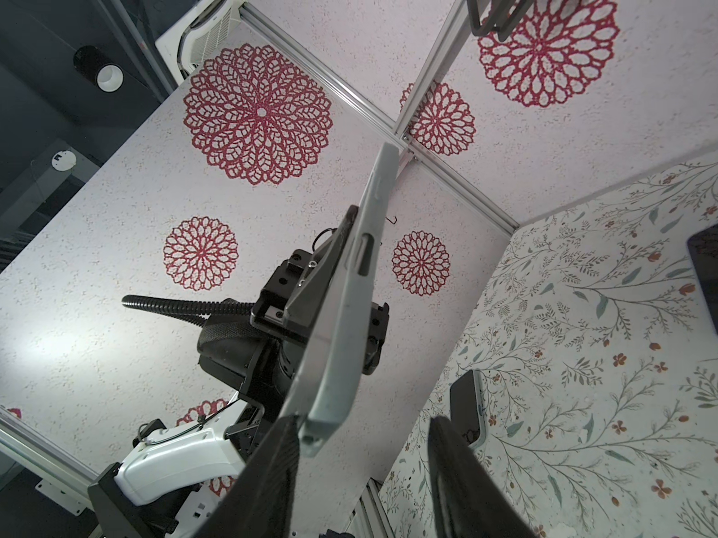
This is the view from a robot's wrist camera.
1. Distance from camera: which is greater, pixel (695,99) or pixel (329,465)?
pixel (329,465)
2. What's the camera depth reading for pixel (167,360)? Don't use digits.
twenty-seven inches
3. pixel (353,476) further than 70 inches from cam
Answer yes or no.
no
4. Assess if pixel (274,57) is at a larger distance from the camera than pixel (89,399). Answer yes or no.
yes
